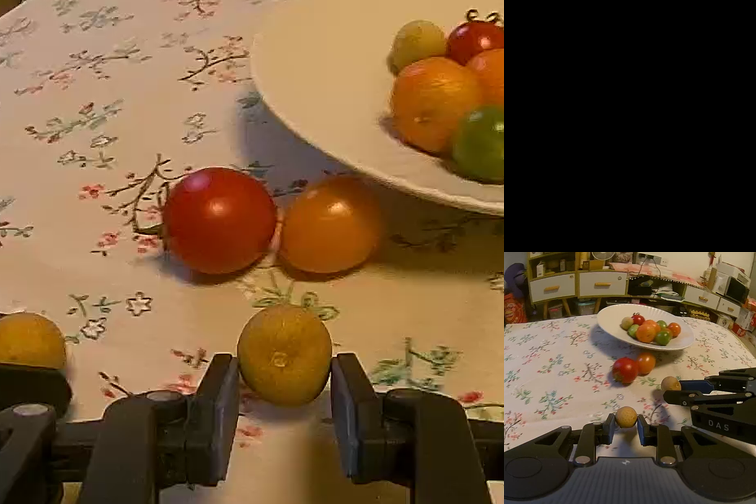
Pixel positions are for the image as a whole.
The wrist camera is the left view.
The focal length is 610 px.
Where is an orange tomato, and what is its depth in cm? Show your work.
Position in the image: (330, 224)
Opposite edges: (278, 255), (377, 205)
Size in pixels = √((377 − 278)² + (255 − 205)²) = 111 px
Actual size ≈ 3.8 cm
Depth = focal length × actual size ÷ size in pixels = 610 × 3.8 ÷ 111 = 20.9 cm
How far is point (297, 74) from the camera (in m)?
0.249
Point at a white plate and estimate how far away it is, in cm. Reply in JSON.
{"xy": [336, 49], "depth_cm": 27.7}
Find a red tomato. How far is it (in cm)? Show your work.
Position in the image: (220, 218)
Opposite edges: (162, 206), (272, 239)
Size in pixels = √((272 − 162)² + (239 − 206)²) = 115 px
Actual size ≈ 3.9 cm
Depth = focal length × actual size ÷ size in pixels = 610 × 3.9 ÷ 115 = 20.7 cm
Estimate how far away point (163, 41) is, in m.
0.360
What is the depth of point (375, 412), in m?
0.105
